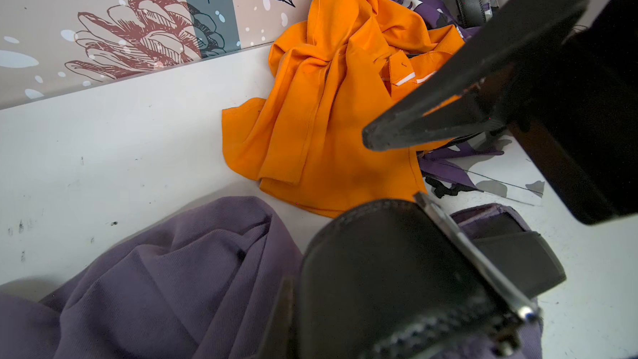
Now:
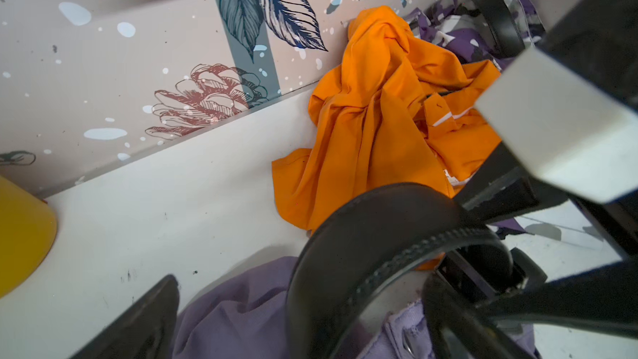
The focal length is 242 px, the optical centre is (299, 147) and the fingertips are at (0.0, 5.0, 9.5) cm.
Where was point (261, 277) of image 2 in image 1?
[192, 218]
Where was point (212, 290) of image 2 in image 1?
[130, 239]
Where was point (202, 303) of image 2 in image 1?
[115, 253]
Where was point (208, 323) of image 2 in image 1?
[118, 273]
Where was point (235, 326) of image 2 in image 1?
[152, 272]
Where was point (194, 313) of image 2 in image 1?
[102, 264]
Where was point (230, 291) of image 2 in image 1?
[152, 238]
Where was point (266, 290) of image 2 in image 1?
[196, 231]
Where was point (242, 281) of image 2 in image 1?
[167, 225]
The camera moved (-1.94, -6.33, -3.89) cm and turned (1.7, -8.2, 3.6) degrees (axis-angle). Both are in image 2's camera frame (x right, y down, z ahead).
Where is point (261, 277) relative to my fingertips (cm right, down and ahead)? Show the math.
Same point in image 1: (192, 218)
Lens distortion: small, but non-square pixels can throw off triangulation
Estimated depth ≈ 28.5 cm
Right of the camera ≈ -4.4 cm
Down from the camera ≈ 14.3 cm
Offset = (right, down, depth) - fingertips = (-4.4, 14.3, 28.5) - (0.0, 5.0, 9.5) = (-4.4, 9.3, 19.0) cm
Would closing now pinch that exact spot? no
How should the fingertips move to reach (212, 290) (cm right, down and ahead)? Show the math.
Same point in image 1: (130, 239)
Lens distortion: small, but non-square pixels can throw off triangulation
Estimated depth ≈ 30.9 cm
Right of the camera ≈ -11.1 cm
Down from the camera ≈ 17.1 cm
Offset = (right, down, depth) - fingertips = (-11.1, 17.1, 30.9) - (0.0, 5.0, 9.5) = (-11.1, 12.1, 21.4) cm
Would closing now pinch that exact spot? no
